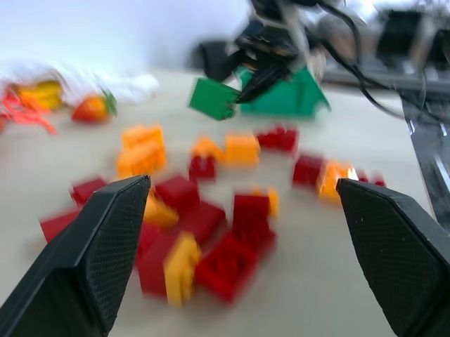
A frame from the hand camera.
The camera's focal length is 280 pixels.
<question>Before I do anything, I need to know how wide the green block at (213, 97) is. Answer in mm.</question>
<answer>56 millimeters.</answer>
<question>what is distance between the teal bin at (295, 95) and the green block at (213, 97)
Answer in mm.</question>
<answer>264 millimeters.</answer>
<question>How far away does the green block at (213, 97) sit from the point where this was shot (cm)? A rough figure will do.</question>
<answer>34 centimeters.</answer>
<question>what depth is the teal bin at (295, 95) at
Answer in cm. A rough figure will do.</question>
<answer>54 centimeters.</answer>
